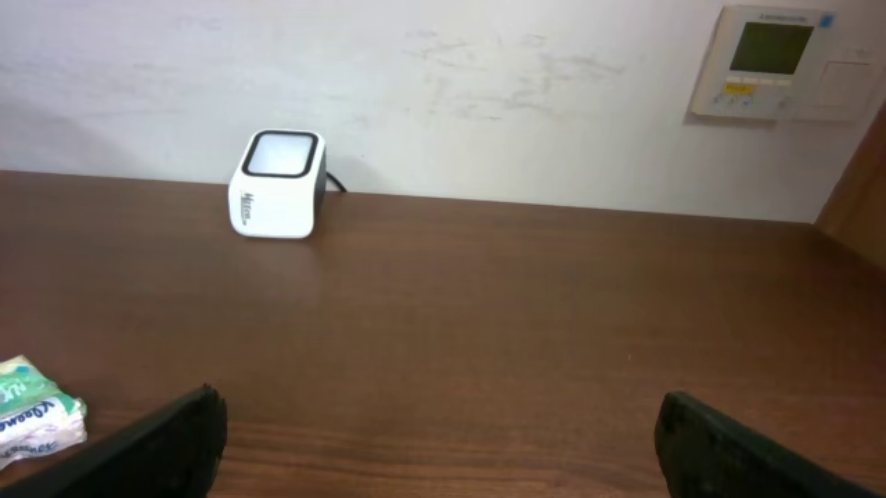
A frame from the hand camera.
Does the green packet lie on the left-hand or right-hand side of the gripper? left
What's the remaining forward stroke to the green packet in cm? 12.7 cm
